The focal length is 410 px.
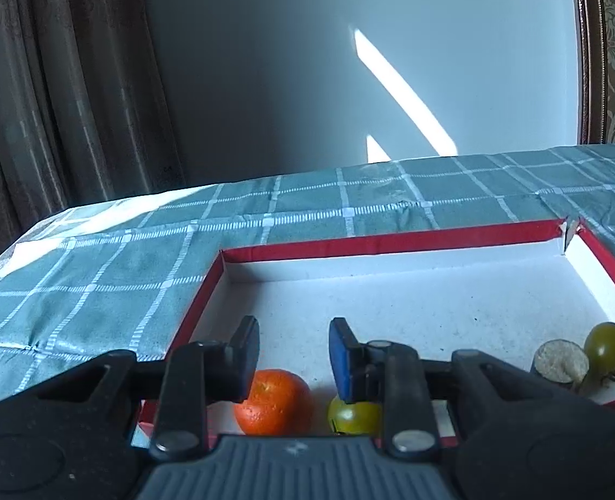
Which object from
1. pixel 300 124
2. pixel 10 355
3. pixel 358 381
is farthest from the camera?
pixel 300 124

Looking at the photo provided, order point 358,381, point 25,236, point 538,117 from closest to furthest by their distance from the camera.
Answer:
1. point 358,381
2. point 25,236
3. point 538,117

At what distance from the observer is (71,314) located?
0.339 meters

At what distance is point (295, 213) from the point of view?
1.533 feet

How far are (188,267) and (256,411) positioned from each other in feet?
0.748

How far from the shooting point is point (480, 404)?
2.82 inches

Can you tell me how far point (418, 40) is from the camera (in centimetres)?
92.2

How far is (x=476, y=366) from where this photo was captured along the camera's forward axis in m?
0.087

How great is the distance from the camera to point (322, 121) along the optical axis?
111.2 cm

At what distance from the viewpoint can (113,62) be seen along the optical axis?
968 millimetres

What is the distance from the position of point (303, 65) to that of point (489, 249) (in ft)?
2.950

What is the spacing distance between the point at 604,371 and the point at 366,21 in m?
1.005

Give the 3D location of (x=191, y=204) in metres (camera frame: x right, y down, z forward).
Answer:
(-0.162, -0.063, 0.549)

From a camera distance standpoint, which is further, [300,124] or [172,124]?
[172,124]

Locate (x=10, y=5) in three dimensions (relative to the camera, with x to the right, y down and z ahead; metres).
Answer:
(-0.629, -0.508, 0.559)

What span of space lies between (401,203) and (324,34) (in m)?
0.744

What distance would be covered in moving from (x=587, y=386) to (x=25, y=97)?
39.33 inches

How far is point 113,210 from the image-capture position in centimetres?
58.1

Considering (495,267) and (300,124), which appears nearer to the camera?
(495,267)

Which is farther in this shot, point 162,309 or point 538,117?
point 538,117

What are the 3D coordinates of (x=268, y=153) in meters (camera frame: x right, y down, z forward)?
(-0.120, -0.294, 1.209)

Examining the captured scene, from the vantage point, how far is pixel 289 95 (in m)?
1.099

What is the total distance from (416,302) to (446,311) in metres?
0.025
